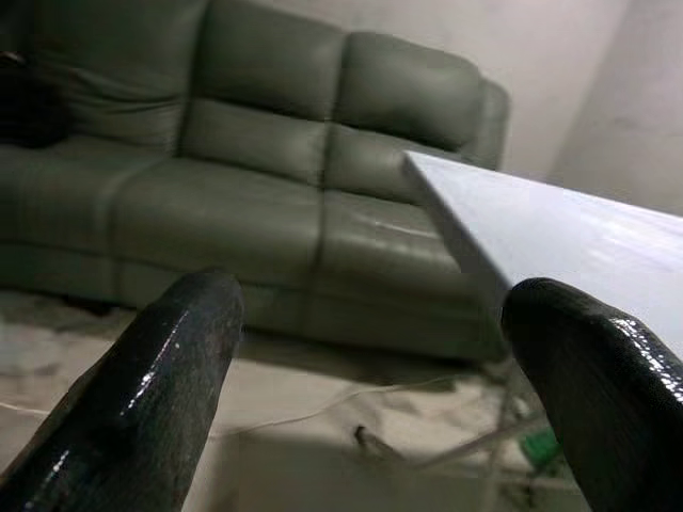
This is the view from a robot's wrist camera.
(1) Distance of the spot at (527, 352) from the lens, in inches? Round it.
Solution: That's 4 in.
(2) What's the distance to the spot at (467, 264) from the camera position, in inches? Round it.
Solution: 20 in.
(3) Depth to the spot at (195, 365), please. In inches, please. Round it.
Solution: Around 3 in.
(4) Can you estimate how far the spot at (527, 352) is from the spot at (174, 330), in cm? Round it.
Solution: That's roughly 7 cm.
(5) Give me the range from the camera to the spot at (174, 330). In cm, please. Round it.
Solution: Roughly 7 cm.
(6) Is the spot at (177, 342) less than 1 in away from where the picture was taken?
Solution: nope
